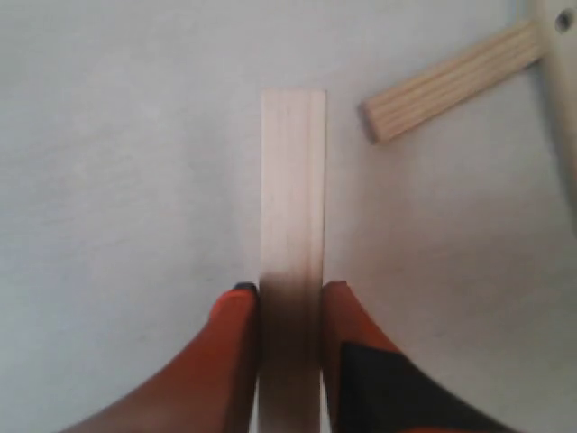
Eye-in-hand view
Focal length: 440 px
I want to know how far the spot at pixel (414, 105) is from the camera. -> Around 182 mm
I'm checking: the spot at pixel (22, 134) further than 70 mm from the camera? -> Yes
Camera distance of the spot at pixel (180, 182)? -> Around 168 mm
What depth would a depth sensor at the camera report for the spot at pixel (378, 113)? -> Around 179 mm
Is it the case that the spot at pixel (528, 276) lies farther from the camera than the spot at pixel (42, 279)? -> Yes
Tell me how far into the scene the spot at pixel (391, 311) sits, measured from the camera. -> Around 186 mm
